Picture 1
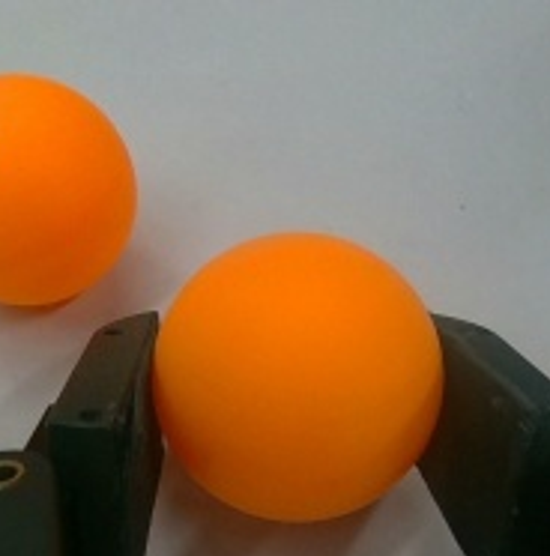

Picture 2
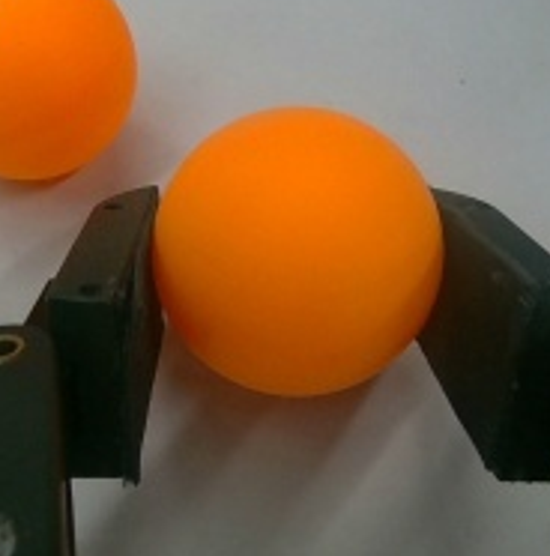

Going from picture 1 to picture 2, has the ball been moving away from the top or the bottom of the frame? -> The bottom
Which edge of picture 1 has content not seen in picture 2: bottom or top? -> Top
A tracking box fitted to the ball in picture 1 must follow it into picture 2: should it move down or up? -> Up
